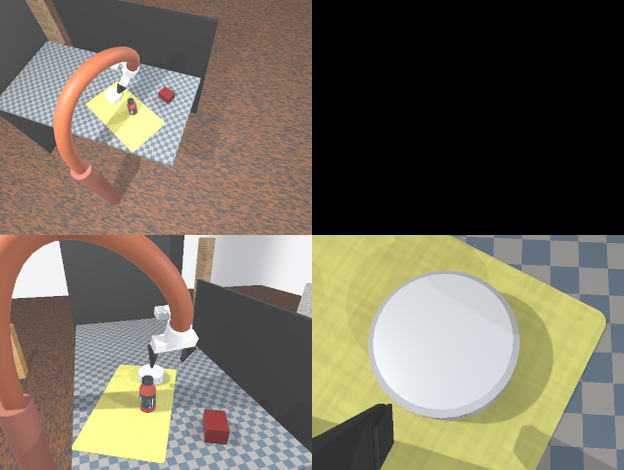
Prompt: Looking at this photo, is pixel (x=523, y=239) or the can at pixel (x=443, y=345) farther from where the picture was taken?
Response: pixel (x=523, y=239)

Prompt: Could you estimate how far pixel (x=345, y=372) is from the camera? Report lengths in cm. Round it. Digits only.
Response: 24

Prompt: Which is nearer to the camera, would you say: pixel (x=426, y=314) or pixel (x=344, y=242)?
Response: pixel (x=426, y=314)

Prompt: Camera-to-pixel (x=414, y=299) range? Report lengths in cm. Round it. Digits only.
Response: 21

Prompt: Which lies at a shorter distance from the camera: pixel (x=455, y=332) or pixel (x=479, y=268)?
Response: pixel (x=455, y=332)

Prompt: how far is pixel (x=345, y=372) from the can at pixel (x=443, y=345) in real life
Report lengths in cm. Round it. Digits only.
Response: 7

